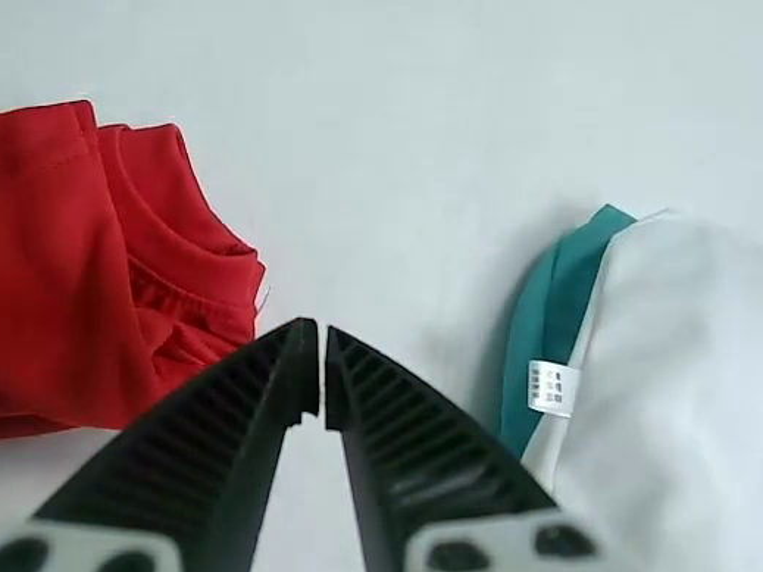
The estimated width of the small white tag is 1.4 cm.
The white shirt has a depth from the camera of 19.4 cm.
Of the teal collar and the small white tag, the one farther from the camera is the teal collar.
